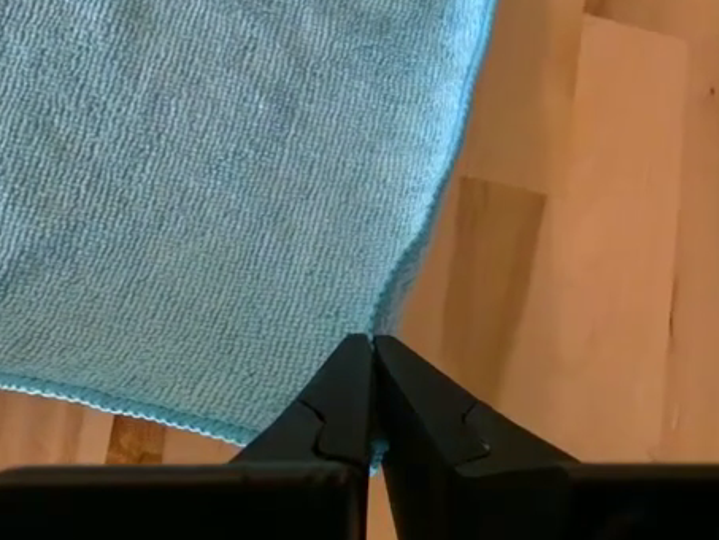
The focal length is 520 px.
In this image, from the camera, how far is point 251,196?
15.9 cm

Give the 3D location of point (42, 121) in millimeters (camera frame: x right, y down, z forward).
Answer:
(-95, -45, 148)

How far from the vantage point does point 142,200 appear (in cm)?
15.2

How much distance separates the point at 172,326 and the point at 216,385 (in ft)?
0.072

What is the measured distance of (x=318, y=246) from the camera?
16.1 centimetres

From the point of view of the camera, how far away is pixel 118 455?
0.145 metres

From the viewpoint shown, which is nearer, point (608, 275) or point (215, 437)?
point (215, 437)

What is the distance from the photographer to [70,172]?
14.8 cm

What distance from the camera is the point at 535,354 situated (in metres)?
0.178

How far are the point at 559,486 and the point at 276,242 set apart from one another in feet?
0.425

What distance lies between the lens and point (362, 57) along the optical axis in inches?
6.76

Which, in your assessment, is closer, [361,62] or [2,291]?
[2,291]

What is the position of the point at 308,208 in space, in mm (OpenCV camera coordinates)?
(-16, -19, 162)

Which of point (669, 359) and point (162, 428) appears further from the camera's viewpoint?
point (669, 359)

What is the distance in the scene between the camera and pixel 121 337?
0.480 feet

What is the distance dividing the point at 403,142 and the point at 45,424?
0.458ft

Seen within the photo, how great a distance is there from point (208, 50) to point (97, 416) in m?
0.117

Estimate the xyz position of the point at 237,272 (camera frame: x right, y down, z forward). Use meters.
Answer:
(-0.038, 0.001, 0.156)

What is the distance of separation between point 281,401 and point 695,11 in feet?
0.719

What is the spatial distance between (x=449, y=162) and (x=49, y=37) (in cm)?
13.2

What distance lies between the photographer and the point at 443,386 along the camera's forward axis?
3.16 inches
